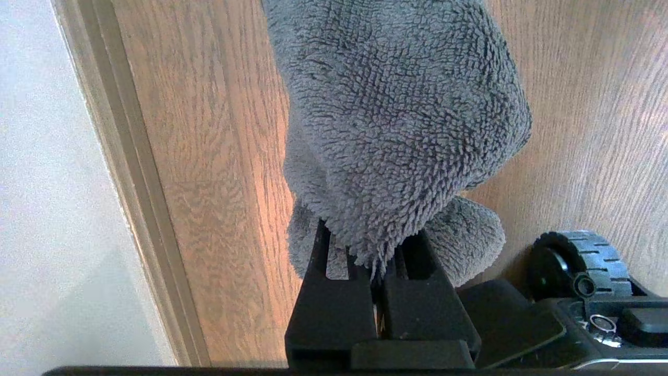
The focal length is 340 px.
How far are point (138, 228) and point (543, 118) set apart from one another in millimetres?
582

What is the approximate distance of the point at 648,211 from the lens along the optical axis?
0.528m

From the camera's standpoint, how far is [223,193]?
523 mm

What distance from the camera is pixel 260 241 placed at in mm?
560

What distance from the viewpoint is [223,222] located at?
0.546 metres

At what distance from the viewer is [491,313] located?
449 mm

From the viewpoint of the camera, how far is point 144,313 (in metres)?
0.493

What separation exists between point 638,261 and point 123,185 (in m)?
0.809

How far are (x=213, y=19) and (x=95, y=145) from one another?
0.207m

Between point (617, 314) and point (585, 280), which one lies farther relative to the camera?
point (585, 280)

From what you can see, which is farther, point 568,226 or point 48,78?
point 568,226

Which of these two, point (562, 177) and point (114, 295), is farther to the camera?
point (562, 177)

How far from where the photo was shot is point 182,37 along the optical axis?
16.66 inches

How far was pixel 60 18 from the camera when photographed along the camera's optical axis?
346 millimetres

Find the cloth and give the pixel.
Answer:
[396,115]

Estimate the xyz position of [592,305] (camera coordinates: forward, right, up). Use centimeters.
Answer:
(37.0, 28.2, -12.4)

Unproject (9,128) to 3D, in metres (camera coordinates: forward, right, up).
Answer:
(0.292, -0.284, 0.056)

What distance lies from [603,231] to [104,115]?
0.737m
